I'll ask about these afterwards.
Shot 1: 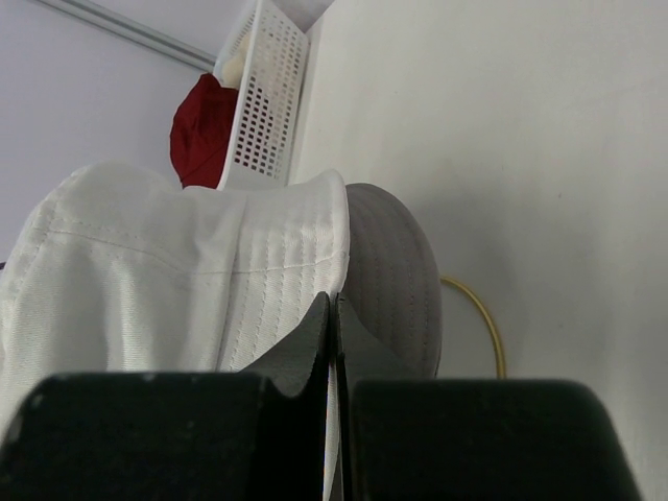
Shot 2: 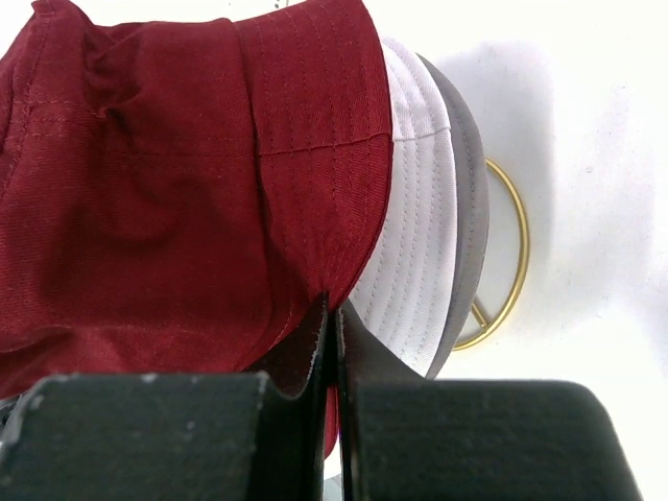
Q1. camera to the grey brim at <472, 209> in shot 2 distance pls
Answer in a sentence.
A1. The z-distance from the camera to the grey brim at <472, 209> in shot 2 is 15.5 cm.

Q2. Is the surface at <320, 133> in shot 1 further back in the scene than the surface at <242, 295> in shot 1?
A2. yes

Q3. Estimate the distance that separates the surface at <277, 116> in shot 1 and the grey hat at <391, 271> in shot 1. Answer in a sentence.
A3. The segment joining the surface at <277, 116> in shot 1 and the grey hat at <391, 271> in shot 1 has a length of 50.3 cm.

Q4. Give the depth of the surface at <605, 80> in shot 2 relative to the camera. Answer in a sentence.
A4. The surface at <605, 80> in shot 2 lies at roughly 20.9 cm from the camera.

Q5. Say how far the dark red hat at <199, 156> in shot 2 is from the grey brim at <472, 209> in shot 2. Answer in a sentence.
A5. The 3D distance between the dark red hat at <199, 156> in shot 2 and the grey brim at <472, 209> in shot 2 comes to 10.4 cm.

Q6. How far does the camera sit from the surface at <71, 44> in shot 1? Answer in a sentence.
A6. From the look of it, the surface at <71, 44> in shot 1 is 73.6 cm from the camera.

